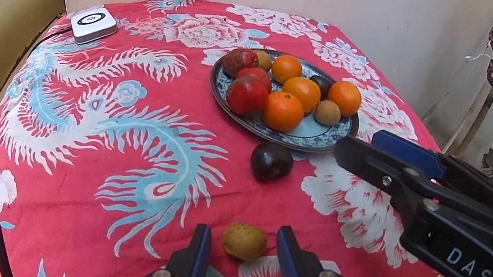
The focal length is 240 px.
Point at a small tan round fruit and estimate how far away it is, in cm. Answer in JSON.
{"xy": [244, 241], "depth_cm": 11.9}
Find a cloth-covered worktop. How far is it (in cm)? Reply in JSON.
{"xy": [99, 178], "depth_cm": 13.6}
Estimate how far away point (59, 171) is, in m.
0.130
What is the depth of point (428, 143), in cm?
26.0
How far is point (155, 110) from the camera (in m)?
0.177
